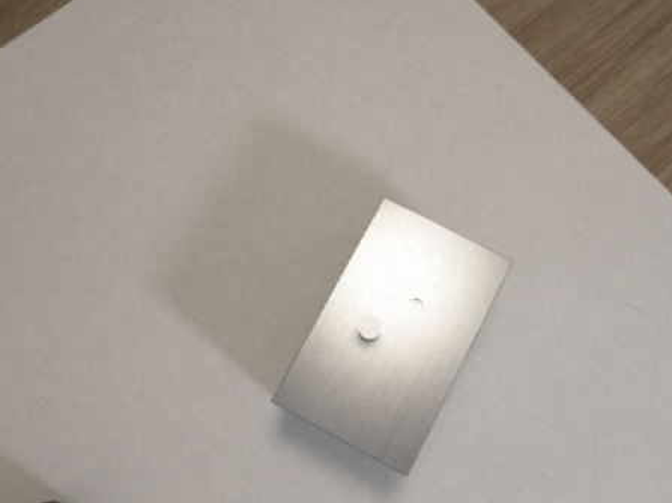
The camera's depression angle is 73°.
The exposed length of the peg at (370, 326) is 0.010 metres.
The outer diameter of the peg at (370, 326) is 0.012 metres.
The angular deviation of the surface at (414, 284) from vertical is 90°.
